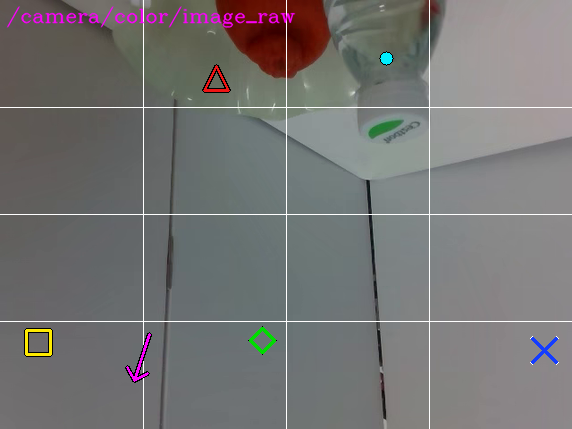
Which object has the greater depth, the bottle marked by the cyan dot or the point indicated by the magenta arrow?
For the bottle marked by the cyan dot versus the point indicated by the magenta arrow, the deeper object is the point indicated by the magenta arrow.
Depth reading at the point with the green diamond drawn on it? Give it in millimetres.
The point with the green diamond drawn on it has a depth from the camera of 560 mm.
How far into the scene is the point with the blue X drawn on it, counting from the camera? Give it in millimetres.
The point with the blue X drawn on it appears at a camera distance of 656 mm.
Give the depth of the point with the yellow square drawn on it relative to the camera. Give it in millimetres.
Along the camera's viewing axis, the point with the yellow square drawn on it is 370 mm out.
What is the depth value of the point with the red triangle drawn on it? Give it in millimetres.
The z-distance from the camera to the point with the red triangle drawn on it is 462 mm.
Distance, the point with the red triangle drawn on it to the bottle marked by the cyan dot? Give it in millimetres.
As the crow flies, the point with the red triangle drawn on it to the bottle marked by the cyan dot is 248 mm.
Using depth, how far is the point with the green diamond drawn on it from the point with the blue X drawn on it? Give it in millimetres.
The distance separating the point with the green diamond drawn on it and the point with the blue X drawn on it is roughly 351 mm.
